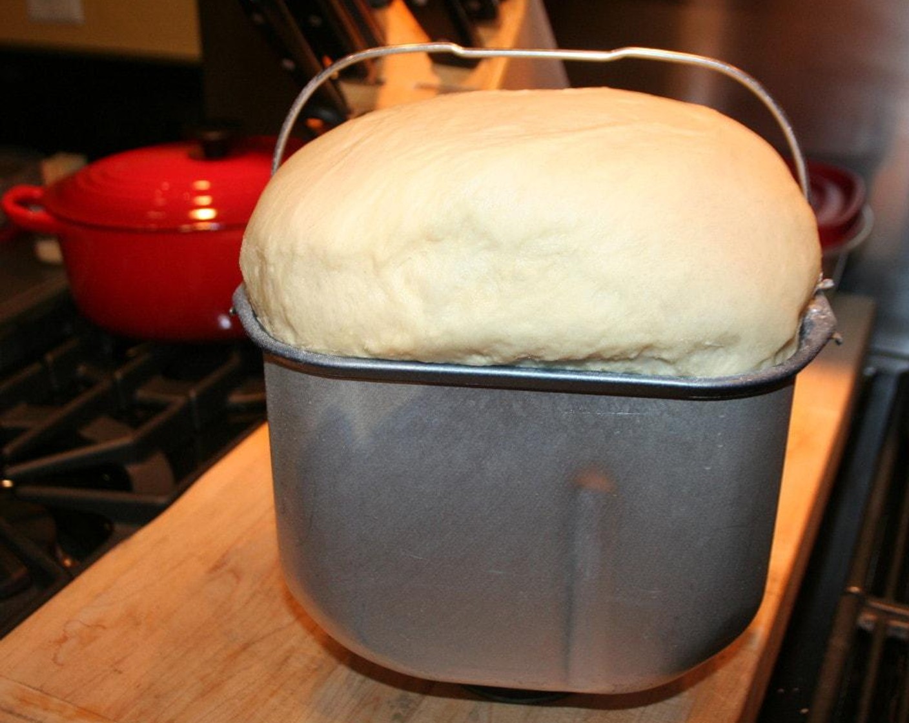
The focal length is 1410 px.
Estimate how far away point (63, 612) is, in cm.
67.1
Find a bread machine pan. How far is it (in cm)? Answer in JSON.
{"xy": [525, 509], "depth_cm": 54.4}
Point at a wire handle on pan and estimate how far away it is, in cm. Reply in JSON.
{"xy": [548, 53], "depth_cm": 58.2}
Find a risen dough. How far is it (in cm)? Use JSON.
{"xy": [536, 238], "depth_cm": 51.7}
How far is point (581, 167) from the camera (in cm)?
52.7
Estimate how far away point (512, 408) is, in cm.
52.9
